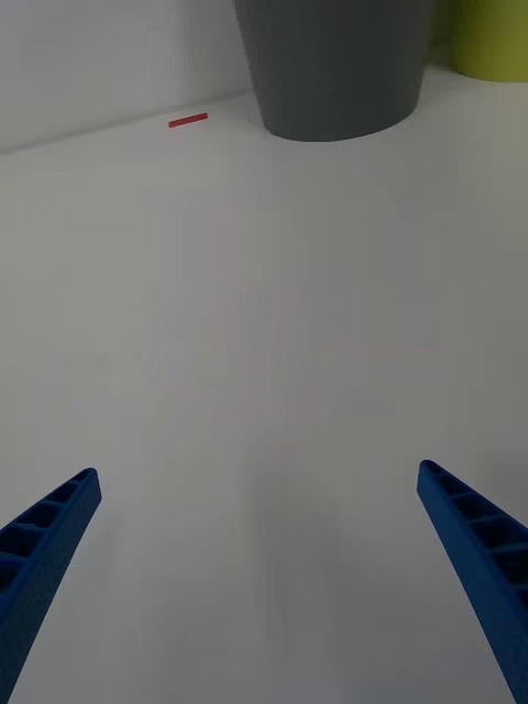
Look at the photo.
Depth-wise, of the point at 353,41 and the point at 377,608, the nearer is the point at 377,608.
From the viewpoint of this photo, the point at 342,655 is 5.7 inches away.
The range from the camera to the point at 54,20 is 18.4 inches.
